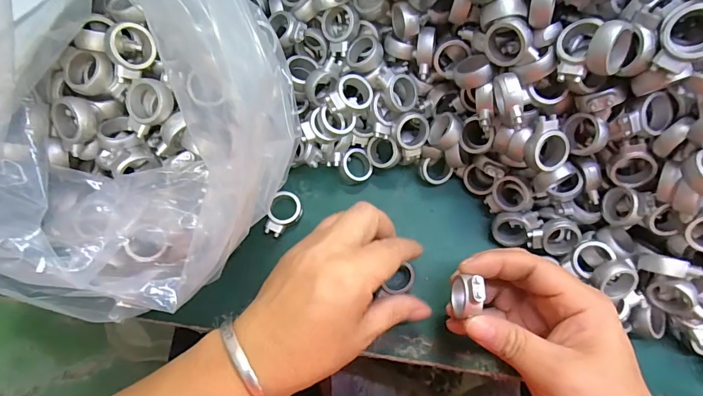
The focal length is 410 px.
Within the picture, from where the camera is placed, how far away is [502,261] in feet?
0.783

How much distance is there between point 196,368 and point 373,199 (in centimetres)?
17.1

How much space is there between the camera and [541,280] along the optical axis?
232 mm

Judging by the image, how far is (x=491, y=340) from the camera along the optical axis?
0.230m

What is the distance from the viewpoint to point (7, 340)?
968 mm

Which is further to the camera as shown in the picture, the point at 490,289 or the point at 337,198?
the point at 337,198

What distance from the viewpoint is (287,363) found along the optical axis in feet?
0.701

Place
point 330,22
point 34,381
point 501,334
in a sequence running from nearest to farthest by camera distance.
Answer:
point 501,334 → point 330,22 → point 34,381

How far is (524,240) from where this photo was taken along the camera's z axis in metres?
0.299

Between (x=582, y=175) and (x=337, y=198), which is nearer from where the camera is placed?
(x=582, y=175)

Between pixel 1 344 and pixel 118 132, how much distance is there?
3.479 ft

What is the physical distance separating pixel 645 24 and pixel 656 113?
65 millimetres

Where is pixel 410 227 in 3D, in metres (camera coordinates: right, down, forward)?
(0.046, 0.023, 0.318)

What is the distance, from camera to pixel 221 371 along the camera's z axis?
214 millimetres

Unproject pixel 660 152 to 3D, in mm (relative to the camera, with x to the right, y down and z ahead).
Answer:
(187, -27, 247)

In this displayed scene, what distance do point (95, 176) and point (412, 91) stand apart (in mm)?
218

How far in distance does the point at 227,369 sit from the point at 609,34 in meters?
0.260

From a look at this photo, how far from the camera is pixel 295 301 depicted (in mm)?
221

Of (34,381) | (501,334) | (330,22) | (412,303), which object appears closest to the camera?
(501,334)

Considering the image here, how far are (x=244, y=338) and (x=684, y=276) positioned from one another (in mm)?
265

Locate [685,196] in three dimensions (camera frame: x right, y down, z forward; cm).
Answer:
(19.0, -0.1, 23.3)

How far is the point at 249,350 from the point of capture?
0.213 m

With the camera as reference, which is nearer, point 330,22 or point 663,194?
point 663,194
